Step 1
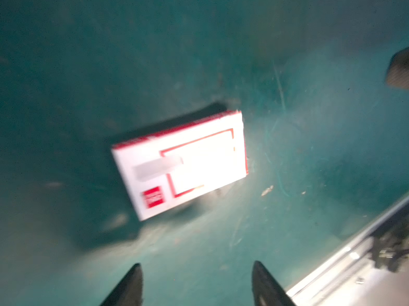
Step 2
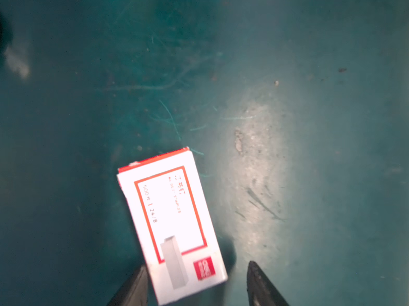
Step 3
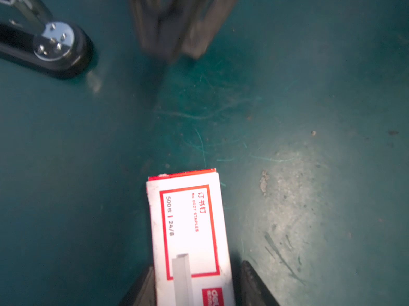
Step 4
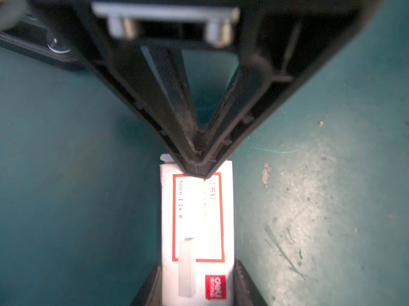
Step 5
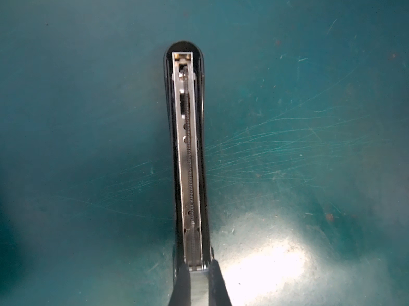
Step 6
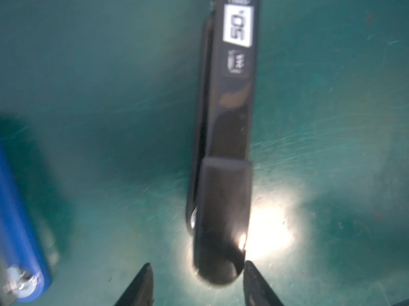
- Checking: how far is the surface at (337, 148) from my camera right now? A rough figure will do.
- 6 inches
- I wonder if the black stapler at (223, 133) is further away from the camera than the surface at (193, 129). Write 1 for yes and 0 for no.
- 0
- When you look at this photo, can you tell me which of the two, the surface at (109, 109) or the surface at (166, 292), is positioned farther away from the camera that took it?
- the surface at (166, 292)
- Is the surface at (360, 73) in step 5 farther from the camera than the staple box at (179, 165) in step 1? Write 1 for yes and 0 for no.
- 1
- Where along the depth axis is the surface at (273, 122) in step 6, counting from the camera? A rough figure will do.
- 5 inches
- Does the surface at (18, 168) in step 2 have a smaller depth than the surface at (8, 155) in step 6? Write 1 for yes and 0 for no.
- 1
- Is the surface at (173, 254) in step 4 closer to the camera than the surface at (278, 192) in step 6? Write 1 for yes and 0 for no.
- 1
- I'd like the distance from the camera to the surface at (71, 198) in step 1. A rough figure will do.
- 4 inches
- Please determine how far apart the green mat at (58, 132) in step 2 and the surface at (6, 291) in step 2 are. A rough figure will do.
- 3 inches
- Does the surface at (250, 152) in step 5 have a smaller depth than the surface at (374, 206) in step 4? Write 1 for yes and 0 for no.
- 0
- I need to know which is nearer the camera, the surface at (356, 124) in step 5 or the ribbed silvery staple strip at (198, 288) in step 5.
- the ribbed silvery staple strip at (198, 288) in step 5
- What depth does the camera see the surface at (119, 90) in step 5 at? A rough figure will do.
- 6 inches
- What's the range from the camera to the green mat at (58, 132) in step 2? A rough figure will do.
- 4 inches
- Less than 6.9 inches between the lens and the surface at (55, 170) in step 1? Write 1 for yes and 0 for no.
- 1
